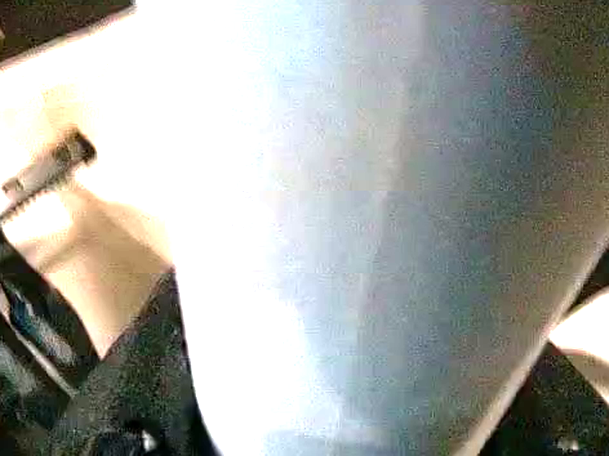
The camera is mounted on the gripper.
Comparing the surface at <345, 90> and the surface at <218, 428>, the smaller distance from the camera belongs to the surface at <345, 90>.
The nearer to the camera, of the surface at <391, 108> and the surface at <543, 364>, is the surface at <391, 108>.
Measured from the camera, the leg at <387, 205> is 4.2cm away.
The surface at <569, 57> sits 3.6cm from the camera.
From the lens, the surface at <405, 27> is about 3.5cm away.
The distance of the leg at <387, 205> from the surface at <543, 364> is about 5.4cm.
